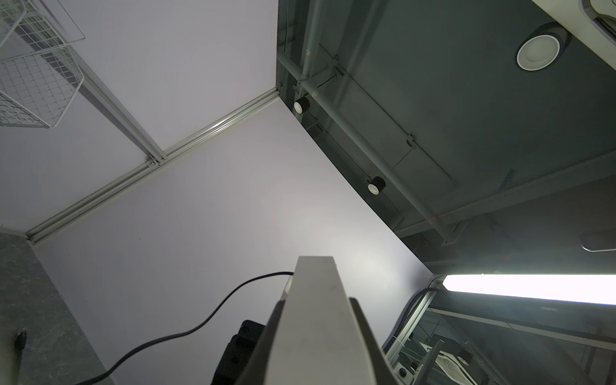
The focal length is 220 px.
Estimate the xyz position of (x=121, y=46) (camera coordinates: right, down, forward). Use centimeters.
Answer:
(-41.0, -28.7, 46.5)

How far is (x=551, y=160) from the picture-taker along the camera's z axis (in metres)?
1.84

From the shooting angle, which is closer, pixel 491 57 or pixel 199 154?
pixel 199 154

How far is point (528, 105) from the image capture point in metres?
1.78

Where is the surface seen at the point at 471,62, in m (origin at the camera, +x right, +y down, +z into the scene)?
(1.433, -1.071, 1.948)

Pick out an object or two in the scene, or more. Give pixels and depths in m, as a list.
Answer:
- switch [317,280]: 0.092 m

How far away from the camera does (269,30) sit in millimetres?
735

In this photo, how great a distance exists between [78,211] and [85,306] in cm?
27.6

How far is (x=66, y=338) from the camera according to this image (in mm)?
515

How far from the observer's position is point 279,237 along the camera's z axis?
83.3cm

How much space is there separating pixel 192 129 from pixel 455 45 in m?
2.34

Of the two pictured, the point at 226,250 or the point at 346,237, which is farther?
the point at 346,237

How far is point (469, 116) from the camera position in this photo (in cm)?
219.2

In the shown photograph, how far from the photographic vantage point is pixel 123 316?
646 mm

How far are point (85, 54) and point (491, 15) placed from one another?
8.034 feet

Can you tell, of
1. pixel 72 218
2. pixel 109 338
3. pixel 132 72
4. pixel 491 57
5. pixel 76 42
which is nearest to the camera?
pixel 76 42

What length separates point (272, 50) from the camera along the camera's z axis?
815mm

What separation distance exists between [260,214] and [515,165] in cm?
251.3
